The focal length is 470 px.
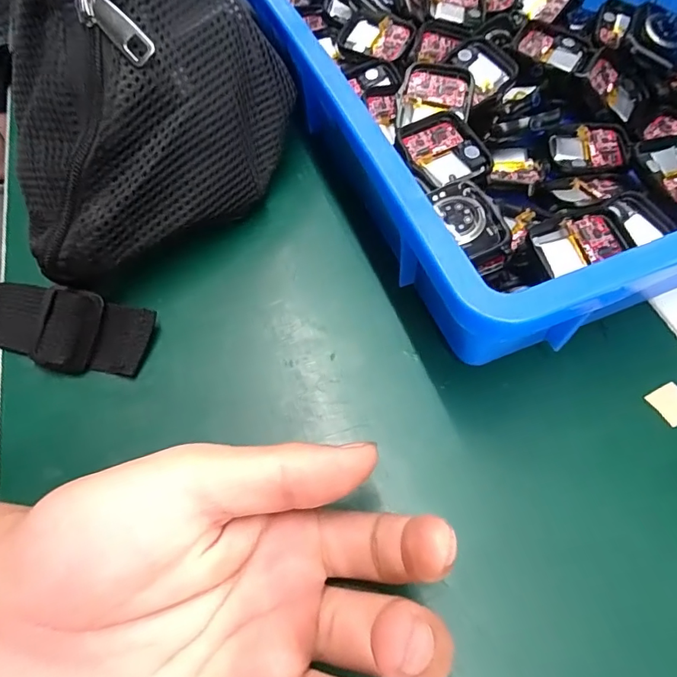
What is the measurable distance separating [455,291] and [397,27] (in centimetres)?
22.8

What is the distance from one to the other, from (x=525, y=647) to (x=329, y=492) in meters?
0.09

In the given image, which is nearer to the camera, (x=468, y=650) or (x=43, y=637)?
(x=43, y=637)

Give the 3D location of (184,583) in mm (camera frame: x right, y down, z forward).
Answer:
(-44, 71, 137)

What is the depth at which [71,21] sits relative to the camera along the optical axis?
8.04 inches

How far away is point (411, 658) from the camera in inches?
4.12

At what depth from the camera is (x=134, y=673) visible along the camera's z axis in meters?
0.13

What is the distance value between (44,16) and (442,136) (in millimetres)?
190

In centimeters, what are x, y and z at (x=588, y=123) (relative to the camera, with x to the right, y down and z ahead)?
(14.1, -12.2, 26.7)

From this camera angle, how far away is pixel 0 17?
1.224ft

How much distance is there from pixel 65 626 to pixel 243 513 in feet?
0.17

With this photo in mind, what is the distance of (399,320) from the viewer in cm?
22.7

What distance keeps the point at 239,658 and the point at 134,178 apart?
0.20 m

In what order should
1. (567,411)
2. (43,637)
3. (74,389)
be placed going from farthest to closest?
(74,389) > (567,411) > (43,637)

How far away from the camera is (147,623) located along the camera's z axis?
5.35 inches

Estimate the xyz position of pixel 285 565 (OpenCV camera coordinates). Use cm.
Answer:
(-1.7, 7.1, 14.9)

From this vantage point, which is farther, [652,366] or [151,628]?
[652,366]

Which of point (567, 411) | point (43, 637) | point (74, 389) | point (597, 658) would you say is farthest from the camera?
point (74, 389)

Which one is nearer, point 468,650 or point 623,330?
point 468,650

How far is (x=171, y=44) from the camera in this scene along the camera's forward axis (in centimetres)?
21.6

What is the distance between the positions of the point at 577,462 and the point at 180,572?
0.15 meters

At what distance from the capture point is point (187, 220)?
23.6 cm

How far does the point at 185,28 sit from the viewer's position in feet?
0.72
